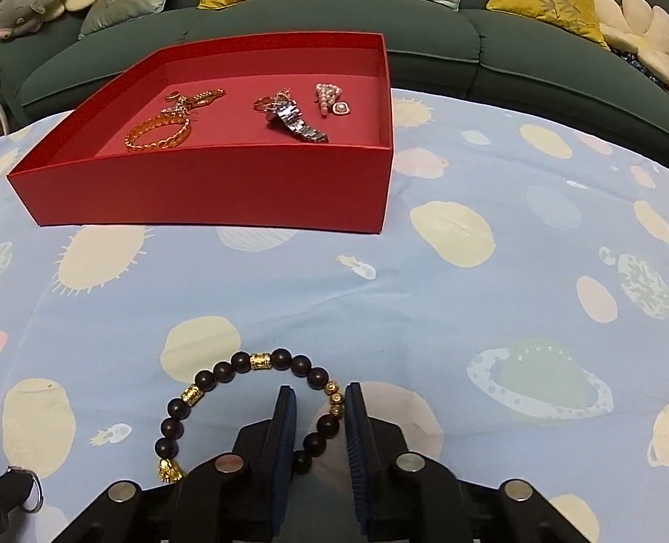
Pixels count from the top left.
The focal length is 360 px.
viewer distance to the spot at pixel <233, 408> - 120 millimeters
camera proximity the red tray at <214, 199> vs the silver watch at <295, 121> - the red tray
further back: the spot at pixel <295, 43> or the spot at pixel <192, 318> - the spot at pixel <295, 43>
camera-to-spot at pixel <362, 149> distance - 139 millimeters
